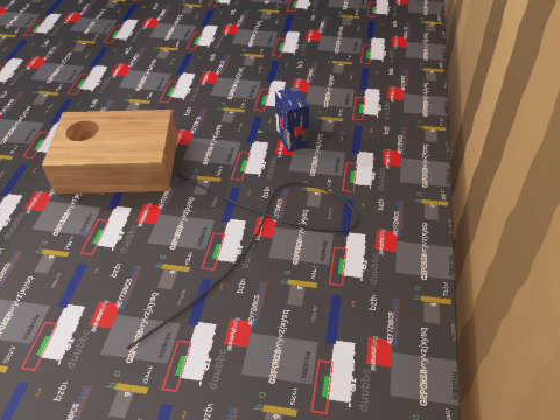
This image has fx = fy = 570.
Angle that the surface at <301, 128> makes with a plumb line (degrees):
0°
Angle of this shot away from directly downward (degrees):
42°
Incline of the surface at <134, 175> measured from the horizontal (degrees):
90°
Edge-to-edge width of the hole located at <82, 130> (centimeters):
4.6 cm
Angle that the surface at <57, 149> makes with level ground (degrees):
0°
